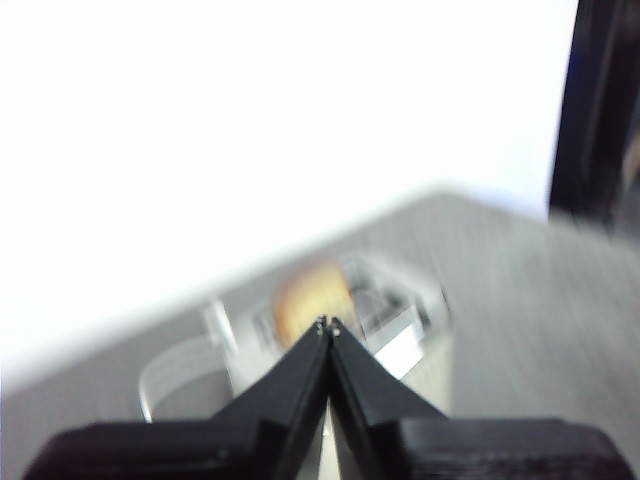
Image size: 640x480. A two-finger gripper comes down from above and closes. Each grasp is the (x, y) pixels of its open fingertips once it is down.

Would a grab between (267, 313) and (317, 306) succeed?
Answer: No

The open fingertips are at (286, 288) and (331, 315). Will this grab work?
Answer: Yes

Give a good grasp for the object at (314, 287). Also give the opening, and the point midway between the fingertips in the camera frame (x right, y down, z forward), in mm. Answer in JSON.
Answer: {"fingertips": [[268, 297], [334, 313]], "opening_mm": 84, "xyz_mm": [-31, 73, 508]}

